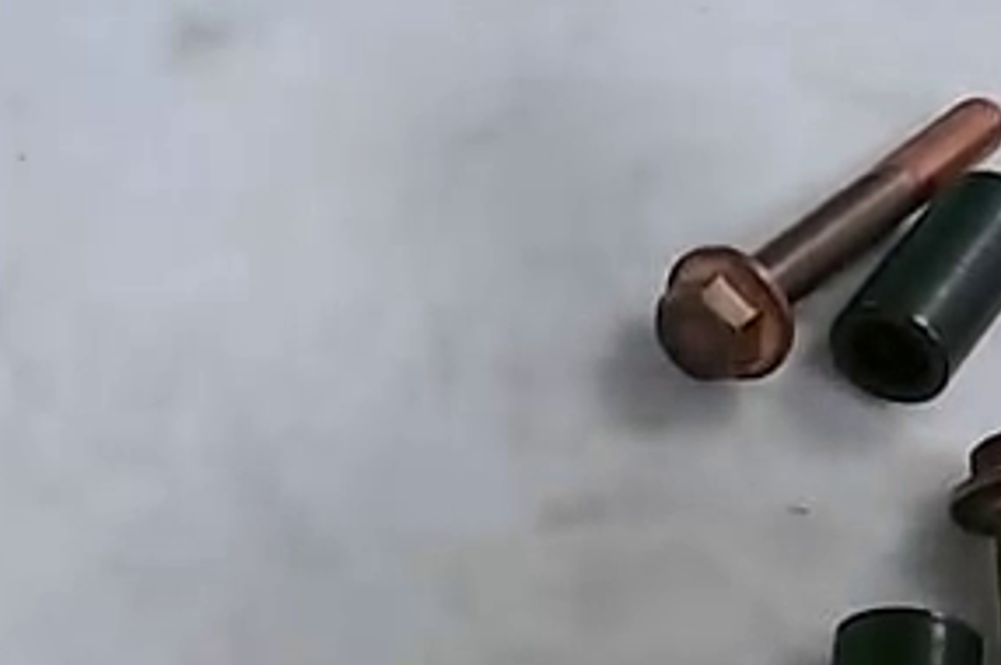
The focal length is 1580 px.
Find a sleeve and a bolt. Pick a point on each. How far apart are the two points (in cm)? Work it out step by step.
Sleeve: pixel (943, 288), depth ≈ 22.3 cm
Bolt: pixel (827, 246), depth ≈ 23.2 cm
Gap across the image ≈ 1.5 cm
Depth gap = 23.2 − 22.3 = 0.9 cm
Total distance = √(gap across the image² + depth gap²) = √(1.5² + 0.9²) = 1.7 cm
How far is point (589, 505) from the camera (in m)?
0.222
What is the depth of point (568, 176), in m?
0.249
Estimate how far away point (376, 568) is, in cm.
21.5
